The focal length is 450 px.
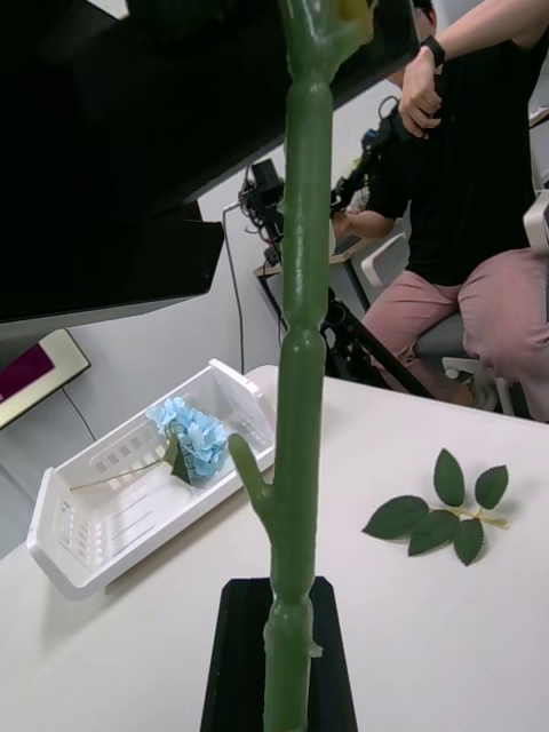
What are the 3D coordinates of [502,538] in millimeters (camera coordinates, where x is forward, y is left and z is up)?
(396, -208, -152)

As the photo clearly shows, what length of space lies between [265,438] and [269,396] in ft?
0.663

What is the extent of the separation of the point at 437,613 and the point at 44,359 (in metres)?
1.973

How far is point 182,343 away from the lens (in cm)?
232.9

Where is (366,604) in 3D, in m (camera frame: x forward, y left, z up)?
(0.406, -0.089, -0.216)

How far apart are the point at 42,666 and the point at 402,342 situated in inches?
46.82

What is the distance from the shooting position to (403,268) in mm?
1691

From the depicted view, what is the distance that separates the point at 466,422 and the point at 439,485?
0.126 m

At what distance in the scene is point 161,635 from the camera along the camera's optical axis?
49.4cm

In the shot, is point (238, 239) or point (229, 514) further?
point (238, 239)

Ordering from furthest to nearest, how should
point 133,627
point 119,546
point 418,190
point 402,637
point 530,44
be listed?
point 418,190 > point 530,44 > point 119,546 > point 133,627 > point 402,637

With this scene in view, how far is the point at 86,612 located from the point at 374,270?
137.9 cm

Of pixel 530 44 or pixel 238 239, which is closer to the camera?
pixel 530 44

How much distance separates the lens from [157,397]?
2310 mm

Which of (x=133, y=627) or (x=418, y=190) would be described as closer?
(x=133, y=627)

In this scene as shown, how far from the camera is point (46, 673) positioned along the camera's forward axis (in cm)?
53.0

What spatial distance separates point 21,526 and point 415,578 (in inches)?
87.58

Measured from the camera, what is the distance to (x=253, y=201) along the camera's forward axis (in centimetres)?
90.5

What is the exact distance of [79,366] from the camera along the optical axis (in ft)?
6.817

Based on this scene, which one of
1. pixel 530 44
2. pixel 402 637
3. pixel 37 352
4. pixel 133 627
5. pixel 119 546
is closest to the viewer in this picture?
pixel 402 637

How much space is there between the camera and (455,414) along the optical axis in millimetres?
570

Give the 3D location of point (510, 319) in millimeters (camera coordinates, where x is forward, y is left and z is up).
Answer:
(1111, -602, 119)

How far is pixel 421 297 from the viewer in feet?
4.562
